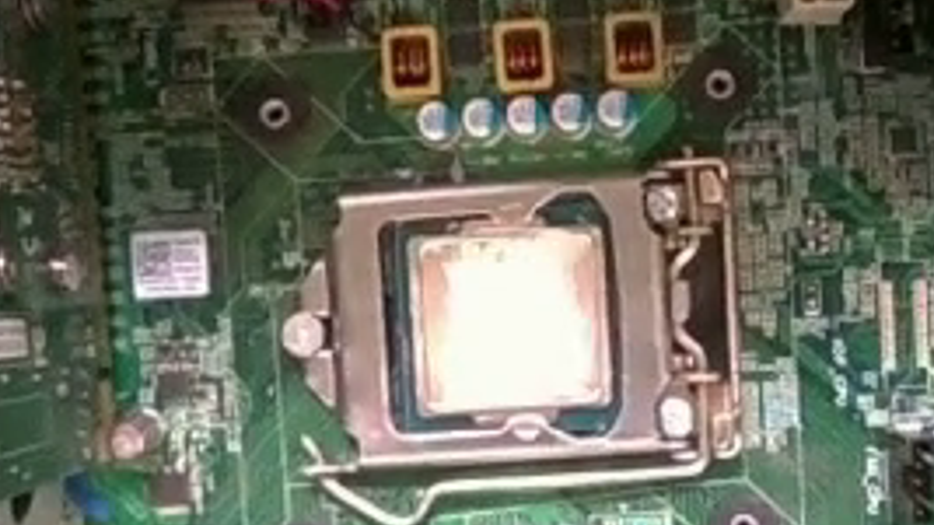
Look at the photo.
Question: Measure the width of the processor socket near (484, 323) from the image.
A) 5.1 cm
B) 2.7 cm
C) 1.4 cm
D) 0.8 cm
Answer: A)

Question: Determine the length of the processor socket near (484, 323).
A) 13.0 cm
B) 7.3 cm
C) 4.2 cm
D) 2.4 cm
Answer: B)

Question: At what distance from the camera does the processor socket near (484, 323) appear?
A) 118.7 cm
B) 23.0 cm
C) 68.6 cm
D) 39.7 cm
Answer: B)

